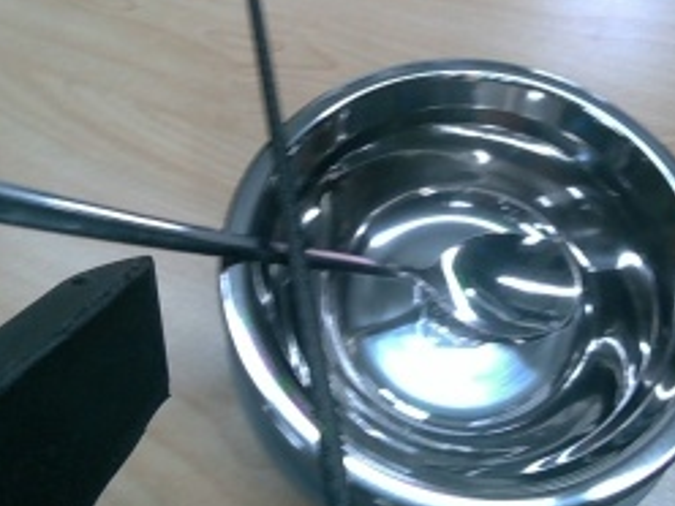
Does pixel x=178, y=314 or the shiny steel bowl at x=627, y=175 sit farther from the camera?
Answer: pixel x=178, y=314
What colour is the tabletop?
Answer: Light brown
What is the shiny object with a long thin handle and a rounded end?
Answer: It is a metal spoon.
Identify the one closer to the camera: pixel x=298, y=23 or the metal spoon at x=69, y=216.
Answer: the metal spoon at x=69, y=216
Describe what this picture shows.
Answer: A spoon rests in a shiny metal bowl on a wood-grain table, with a dark cord-like strip crossing in front and a black gripper part at the lower left.
